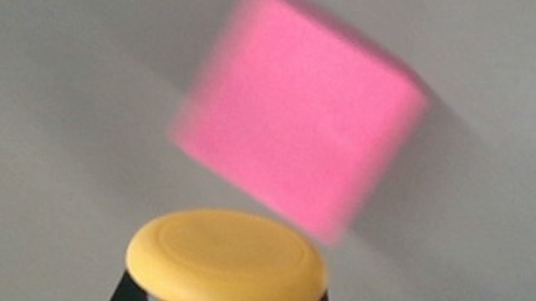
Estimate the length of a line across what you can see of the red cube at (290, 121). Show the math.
Actual size ≈ 5.9 cm
Edge pixels: (246, 191), (346, 34)
Apparent size = √((346 − 246)² + (191 − 34)²) = 186 px
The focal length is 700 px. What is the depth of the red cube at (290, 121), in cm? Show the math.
Depth = focal length × actual size / apparent size = 700 × 5.9 / 186 = 22.2 cm
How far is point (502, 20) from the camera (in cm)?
26.3
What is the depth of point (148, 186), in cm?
29.5
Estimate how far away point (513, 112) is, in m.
0.266
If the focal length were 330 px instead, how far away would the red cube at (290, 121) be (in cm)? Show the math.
Depth = focal length × actual size / apparent size = 330 × 5.9 / 186 = 10.5 cm
